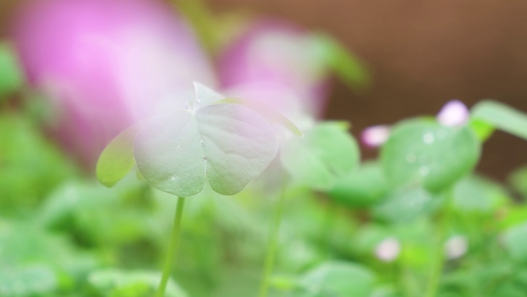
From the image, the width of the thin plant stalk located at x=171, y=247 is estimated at 0.1 centimeters.
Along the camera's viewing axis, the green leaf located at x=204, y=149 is 9.3 centimeters out.
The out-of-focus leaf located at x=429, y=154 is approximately 1.3 centimeters in width.
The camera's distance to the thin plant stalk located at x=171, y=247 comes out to 9.7 centimeters.
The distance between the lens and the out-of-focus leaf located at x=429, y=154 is 10.7 centimeters.
